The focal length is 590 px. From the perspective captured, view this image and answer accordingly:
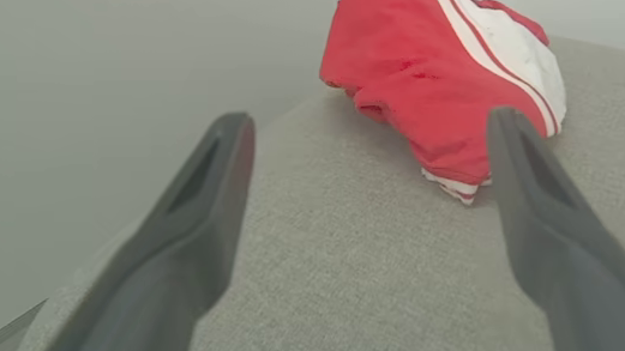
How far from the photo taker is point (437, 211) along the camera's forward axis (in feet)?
1.112

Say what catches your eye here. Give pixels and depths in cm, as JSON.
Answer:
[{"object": "shirt", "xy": [431, 74], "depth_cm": 34.8}]

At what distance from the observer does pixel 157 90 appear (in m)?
0.695

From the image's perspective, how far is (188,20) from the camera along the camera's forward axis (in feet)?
2.264

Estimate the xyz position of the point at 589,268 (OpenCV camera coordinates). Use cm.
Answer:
(3.4, 1.2, 7.0)

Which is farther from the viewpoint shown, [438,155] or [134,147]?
[134,147]

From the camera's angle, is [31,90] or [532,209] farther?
[31,90]

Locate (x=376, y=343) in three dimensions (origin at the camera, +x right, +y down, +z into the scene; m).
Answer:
(0.029, 0.076, 0.281)

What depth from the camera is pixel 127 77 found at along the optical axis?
2.159ft

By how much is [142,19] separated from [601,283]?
2.103ft

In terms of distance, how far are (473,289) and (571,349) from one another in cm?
23.2

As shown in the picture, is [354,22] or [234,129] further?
[354,22]

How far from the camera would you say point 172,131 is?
737 millimetres

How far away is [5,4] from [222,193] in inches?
20.96

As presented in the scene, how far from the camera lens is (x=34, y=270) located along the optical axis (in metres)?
0.664

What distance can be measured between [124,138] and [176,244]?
2.095 feet

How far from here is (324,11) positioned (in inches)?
34.20

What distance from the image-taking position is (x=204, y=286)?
0.287 feet
